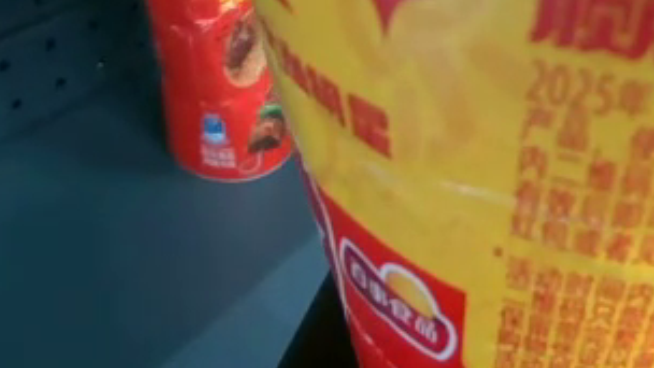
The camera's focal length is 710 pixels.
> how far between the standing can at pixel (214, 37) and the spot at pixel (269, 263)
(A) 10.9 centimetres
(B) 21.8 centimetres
A
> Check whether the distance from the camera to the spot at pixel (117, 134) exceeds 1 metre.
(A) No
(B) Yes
A
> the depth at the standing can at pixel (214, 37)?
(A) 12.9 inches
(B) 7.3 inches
A
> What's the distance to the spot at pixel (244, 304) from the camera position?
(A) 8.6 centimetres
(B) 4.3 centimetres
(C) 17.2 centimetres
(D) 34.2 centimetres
D
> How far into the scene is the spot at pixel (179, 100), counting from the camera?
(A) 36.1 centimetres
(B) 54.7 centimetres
A
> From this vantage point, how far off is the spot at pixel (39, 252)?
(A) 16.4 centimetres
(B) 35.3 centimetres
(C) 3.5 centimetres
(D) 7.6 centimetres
B
